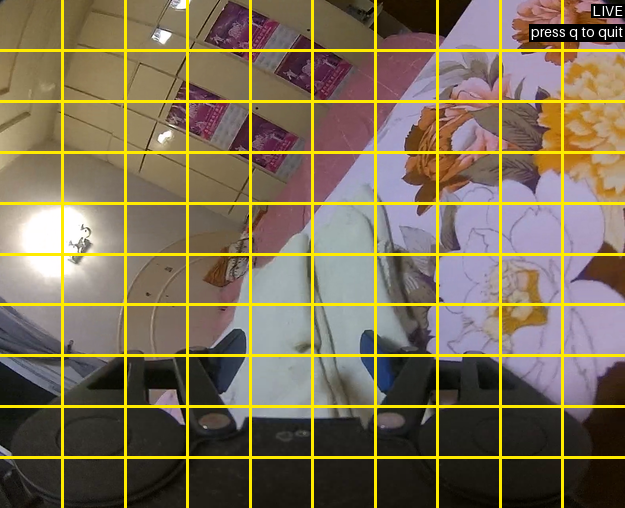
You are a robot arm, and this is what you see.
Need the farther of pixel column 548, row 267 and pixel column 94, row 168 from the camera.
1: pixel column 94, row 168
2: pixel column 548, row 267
1
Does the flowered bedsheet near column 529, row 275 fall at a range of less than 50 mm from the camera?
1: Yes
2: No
2
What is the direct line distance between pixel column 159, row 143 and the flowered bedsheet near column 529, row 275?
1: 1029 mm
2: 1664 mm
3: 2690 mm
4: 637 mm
3
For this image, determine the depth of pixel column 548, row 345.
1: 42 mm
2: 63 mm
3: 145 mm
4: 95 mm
4
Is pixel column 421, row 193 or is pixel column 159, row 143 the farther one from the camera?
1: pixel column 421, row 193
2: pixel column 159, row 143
2
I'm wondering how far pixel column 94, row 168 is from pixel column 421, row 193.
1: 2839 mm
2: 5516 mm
1
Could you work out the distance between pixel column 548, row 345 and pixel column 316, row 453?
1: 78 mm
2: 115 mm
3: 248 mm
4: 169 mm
2
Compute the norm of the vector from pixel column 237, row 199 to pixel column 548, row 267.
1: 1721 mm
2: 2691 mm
2
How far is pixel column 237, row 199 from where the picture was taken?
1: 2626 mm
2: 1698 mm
1
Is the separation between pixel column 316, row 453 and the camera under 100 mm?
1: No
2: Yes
2
